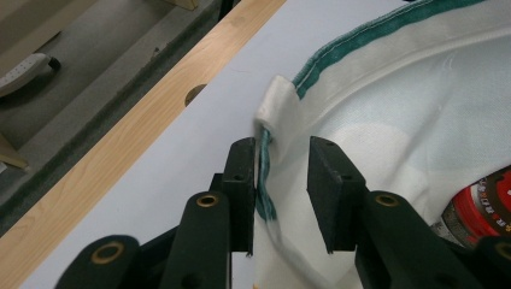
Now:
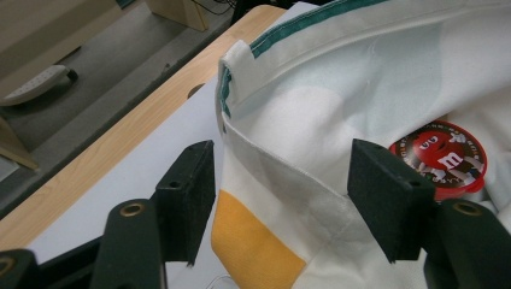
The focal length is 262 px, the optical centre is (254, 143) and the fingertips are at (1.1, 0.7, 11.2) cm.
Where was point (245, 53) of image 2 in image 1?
[288, 98]
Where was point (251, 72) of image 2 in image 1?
[293, 118]
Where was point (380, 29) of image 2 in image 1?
[468, 38]
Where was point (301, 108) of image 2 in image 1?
[358, 156]
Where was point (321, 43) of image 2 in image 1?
[384, 63]
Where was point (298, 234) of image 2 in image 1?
out of view
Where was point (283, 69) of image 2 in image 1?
[332, 103]
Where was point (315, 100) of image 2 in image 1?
[374, 143]
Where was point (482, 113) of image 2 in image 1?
out of view
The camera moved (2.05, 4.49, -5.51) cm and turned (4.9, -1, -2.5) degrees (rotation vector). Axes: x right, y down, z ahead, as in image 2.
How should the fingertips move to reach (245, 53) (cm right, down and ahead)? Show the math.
Match in image 1: (288, 98)
Lens distortion: small
Without the rotation = (288, 98) rotated by (-4.9, 1, 2.5) degrees = (294, 122)
Disparity in y = 122 − 53 = 69 px
Pixels from centre = 122 − 143 = -21 px
Depth = (focal length × move down − pixels from centre × move ahead) / disparity = (262 × 4.49 − (-21) × (-5.51)) / 69 = (1176.38 − 115.71) / 69 = 1060.67 / 69 = 15.4 cm
Right of the camera = (x − centre x) × depth / focal length = (245 − 254) × 15.4 / 262 = -0.5 cm
Down from the camera = (y − centre y) × depth / focal length = (53 − 143) × 15.4 / 262 = -5.3 cm
From the fingertips = (right, down, depth) − fingertips = (-0.5, -5.3, 15.4) − (1.1, 0.7, 11.2) = (-1.6, -6.0, 4.2) cm
If I closed now, would that point be between the fingertips? no
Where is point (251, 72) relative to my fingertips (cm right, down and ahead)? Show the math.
Match in image 1: (293, 118)
Lens distortion: small
Without the rotation = (293, 118) rotated by (-4.9, 1, 2.5) degrees = (298, 142)
Disparity in y = 142 − 72 = 70 px
Pixels from centre = 142 − 143 = -1 px
Depth = (focal length × move down − pixels from centre × move ahead) / disparity = (262 × 4.49 − (-1) × (-5.51)) / 70 = (1176.38 − 5.51) / 70 = 1170.87 / 70 = 16.7 cm
Right of the camera = (x − centre x) × depth / focal length = (251 − 254) × 16.7 / 262 = -0.2 cm
Down from the camera = (y − centre y) × depth / focal length = (72 − 143) × 16.7 / 262 = -4.5 cm
From the fingertips = (right, down, depth) − fingertips = (-0.2, -4.5, 16.7) − (1.1, 0.7, 11.2) = (-1.3, -5.2, 5.5) cm
If I closed now, would that point be between the fingertips? no
